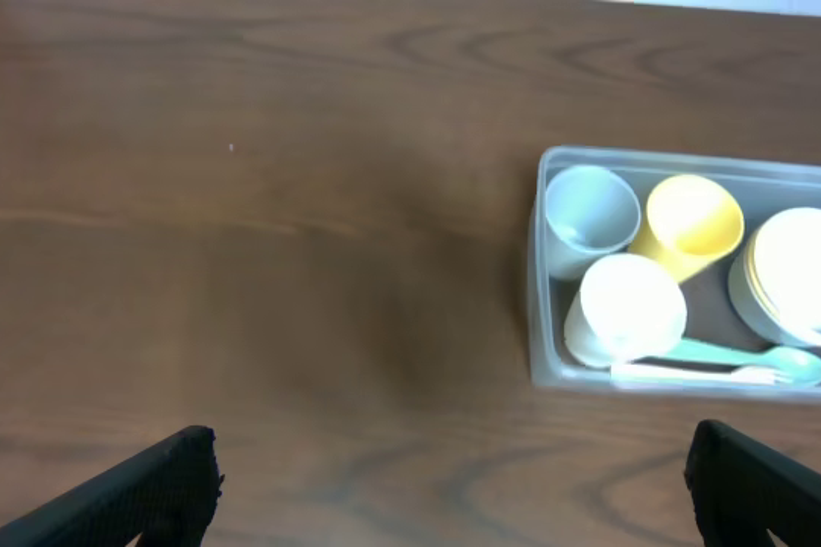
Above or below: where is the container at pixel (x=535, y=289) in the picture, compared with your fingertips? above
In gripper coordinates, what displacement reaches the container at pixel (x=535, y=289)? right 7.1 cm; down 10.3 cm; forward 26.2 cm
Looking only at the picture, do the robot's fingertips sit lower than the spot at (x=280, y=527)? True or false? false
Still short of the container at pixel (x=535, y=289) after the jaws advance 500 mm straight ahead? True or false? false
